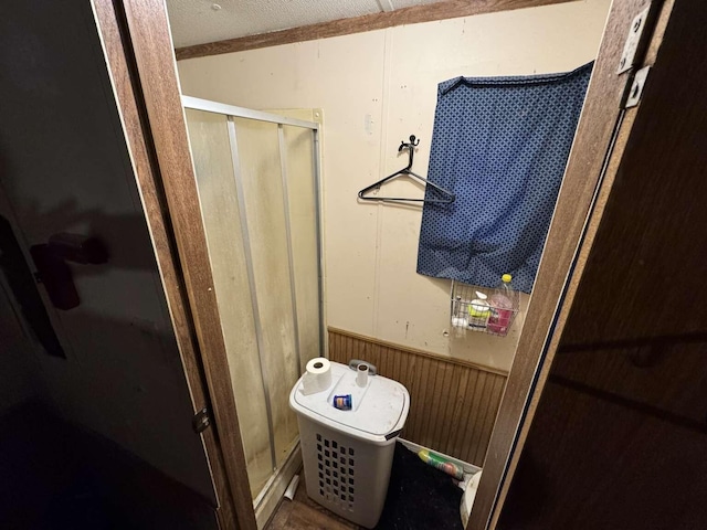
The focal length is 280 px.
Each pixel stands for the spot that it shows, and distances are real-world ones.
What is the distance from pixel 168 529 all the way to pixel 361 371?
83 cm

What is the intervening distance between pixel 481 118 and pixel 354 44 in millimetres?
635

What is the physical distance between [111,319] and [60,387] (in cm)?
18

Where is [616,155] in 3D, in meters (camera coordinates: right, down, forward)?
(0.29, -0.12, 0.31)

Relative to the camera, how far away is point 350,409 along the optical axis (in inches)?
48.3

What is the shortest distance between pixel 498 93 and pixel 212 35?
4.39 ft

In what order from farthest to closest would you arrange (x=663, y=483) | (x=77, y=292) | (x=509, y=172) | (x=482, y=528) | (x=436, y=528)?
(x=436, y=528), (x=509, y=172), (x=482, y=528), (x=77, y=292), (x=663, y=483)

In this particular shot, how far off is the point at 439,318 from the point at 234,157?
1156mm

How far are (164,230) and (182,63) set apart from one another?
5.21 feet

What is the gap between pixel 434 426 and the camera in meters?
1.62

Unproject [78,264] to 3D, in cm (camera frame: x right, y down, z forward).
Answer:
(-50, 0, 51)

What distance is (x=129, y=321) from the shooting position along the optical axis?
56cm

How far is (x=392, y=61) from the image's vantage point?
117 centimetres

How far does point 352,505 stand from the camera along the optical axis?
1322 mm

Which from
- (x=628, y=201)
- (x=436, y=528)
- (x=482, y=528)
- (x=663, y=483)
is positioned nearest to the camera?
(x=628, y=201)

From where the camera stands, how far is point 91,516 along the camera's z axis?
643 mm

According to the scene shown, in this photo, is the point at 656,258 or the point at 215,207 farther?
the point at 215,207

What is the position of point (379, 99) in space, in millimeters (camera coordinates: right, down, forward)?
(115, -731, 1235)

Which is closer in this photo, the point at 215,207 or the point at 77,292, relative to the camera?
the point at 77,292

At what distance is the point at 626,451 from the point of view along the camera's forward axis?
15.7 inches

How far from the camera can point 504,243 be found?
3.91 feet

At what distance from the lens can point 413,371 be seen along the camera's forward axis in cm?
156

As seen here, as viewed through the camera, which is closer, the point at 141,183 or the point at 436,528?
the point at 141,183
